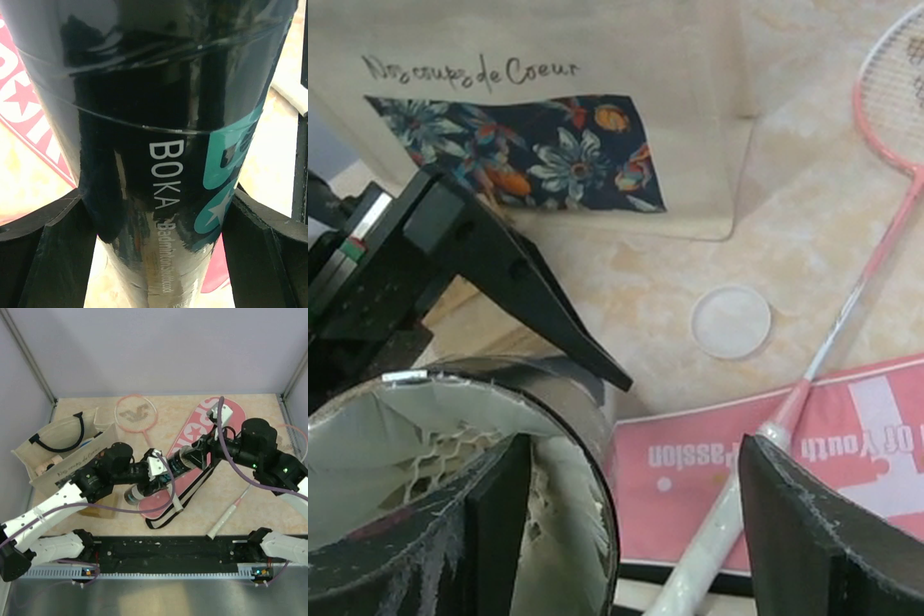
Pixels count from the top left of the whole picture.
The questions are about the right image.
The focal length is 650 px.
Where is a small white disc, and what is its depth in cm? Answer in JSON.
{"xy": [731, 321], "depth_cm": 53.1}
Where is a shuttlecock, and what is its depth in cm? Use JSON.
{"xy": [452, 451], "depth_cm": 12.6}
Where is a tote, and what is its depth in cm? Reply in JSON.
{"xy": [534, 111], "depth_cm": 47.6}
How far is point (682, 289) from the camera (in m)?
0.55
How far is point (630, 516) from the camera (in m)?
0.47
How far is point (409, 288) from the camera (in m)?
0.21
